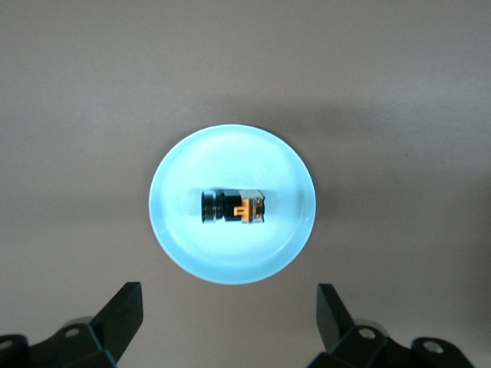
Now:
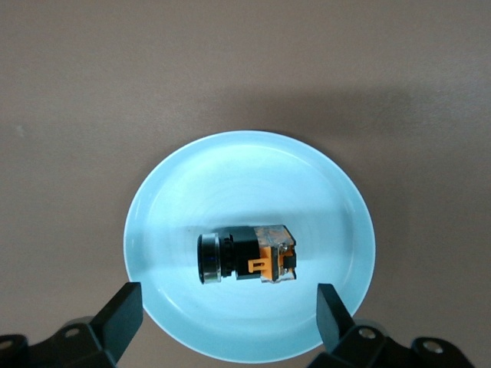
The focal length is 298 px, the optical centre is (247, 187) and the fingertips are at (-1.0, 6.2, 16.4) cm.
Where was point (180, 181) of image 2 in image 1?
[190, 156]
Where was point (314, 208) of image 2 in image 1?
[278, 179]
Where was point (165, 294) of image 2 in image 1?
[175, 235]
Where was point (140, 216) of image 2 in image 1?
[161, 180]
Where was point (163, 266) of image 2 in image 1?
[174, 215]
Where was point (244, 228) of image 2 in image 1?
[231, 189]
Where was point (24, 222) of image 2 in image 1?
[76, 181]
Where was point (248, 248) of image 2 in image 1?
[234, 200]
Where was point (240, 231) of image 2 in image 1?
[229, 190]
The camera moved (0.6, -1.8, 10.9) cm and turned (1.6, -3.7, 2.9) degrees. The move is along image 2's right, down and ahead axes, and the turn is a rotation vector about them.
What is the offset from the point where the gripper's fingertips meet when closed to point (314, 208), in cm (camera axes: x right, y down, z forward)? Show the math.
Same point in image 1: (278, 179)
Lens distortion: small
With the camera's turn undone = (278, 179) rotated by (-1.6, 3.7, -2.9) degrees = (297, 185)
Shift in y = 185 - 208 = -23 px
Pixels from centre = 185 - 187 = -2 px
Depth = (focal length × move down - pixels from centre × move ahead) / shift = (298 × (-1.8) - (-2) × 10.9) / (-23) = (-536.4 - (-21.8)) / (-23) = -514.6 / (-23) = 22.4 cm
Right of the camera = (x - centre x) × depth / focal length = (314 - 247) × 22.4 / 298 = 5.0 cm
Down from the camera = (y - centre y) × depth / focal length = (208 - 187) × 22.4 / 298 = 1.6 cm
From the fingertips = (right, down, depth) - fingertips = (5.0, 1.6, 22.4) - (-1.0, 6.2, 16.4) = (6.0, -4.6, 6.0) cm
Would the fingertips close on that exact spot? no
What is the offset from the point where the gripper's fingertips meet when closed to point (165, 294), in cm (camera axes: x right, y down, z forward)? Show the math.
Same point in image 1: (175, 235)
Lens distortion: small
With the camera's turn undone = (175, 235) rotated by (-1.6, 3.7, -2.9) degrees = (197, 246)
Shift in y = 246 - 294 = -48 px
Pixels from centre = 246 - 187 = 59 px
Depth = (focal length × move down - pixels from centre × move ahead) / shift = (298 × (-1.8) - 59 × 10.9) / (-48) = (-536.4 - 643.1) / (-48) = -1179.5 / (-48) = 24.6 cm
Right of the camera = (x - centre x) × depth / focal length = (165 - 247) × 24.6 / 298 = -6.8 cm
Down from the camera = (y - centre y) × depth / focal length = (294 - 187) × 24.6 / 298 = 8.8 cm
From the fingertips = (right, down, depth) - fingertips = (-6.8, 8.8, 24.6) - (-1.0, 6.2, 16.4) = (-5.8, 2.6, 8.2) cm
Would the fingertips close on that exact spot? no
